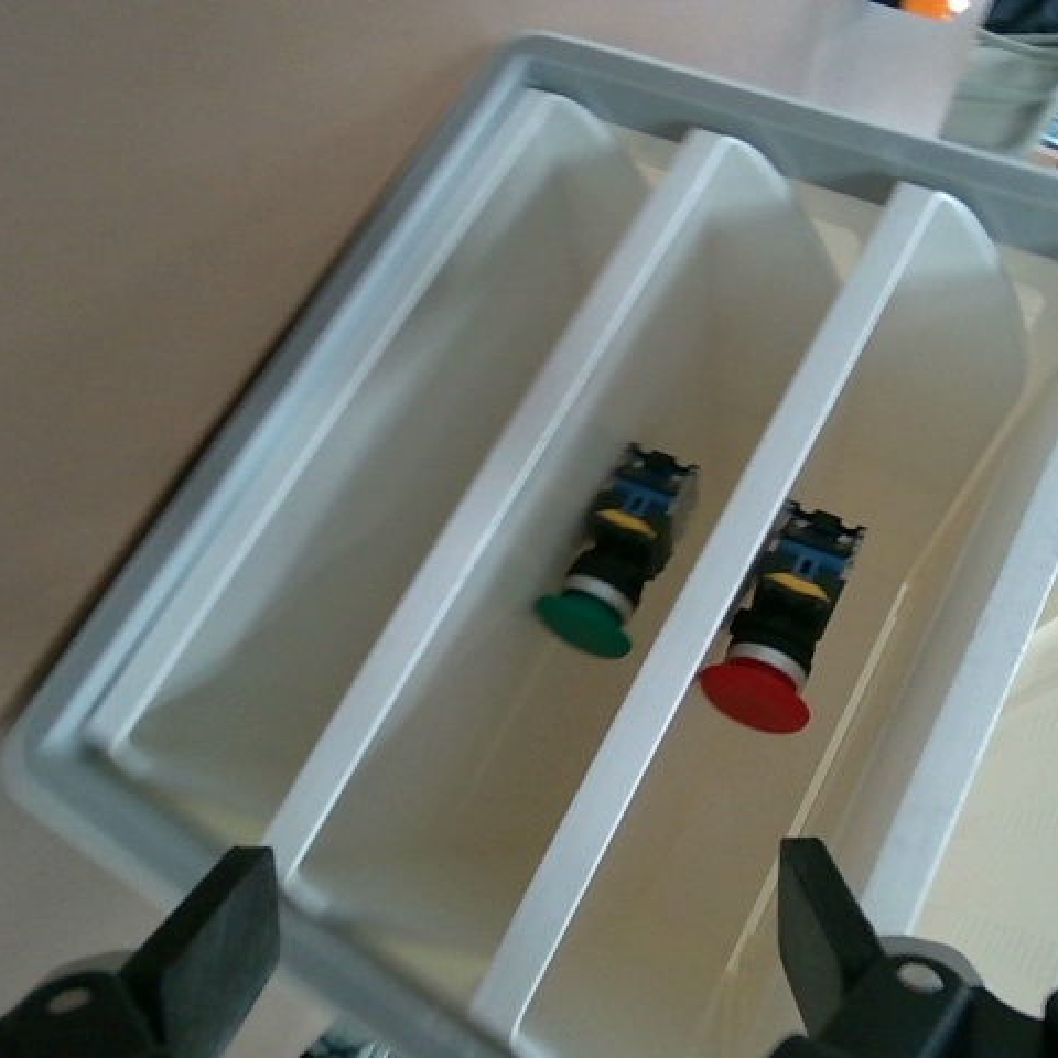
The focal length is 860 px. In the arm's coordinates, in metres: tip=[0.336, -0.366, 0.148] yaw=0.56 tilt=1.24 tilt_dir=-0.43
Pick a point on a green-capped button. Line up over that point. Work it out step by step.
Green-capped button: at (602, 585)
Spot straight below the gripper: (5, 515)
Error right in the image ≈ 0.112 m
Error up in the image ≈ -0.107 m
Image right, in the arm's axes = (cos(yaw), sin(yaw)) = (cos(0.56), sin(0.56)) = (0.847, 0.531)
Image up, in the arm's axes = (-sin(yaw), cos(yaw)) = (-0.531, 0.847)
Move = error right × image right + error up × image up = 0.112 × (0.847, 0.531) + (-0.107) × (-0.531, 0.847) = (0.152, -0.031) m
New position = tip + move = (0.336, -0.366) + (0.152, -0.031) = (0.488, -0.397) m
Distance to move = √(0.152² + (-0.031)²) = 0.155 m
Already lined up (within 0.02 m)? 0.155 ≥ 0.02, so no
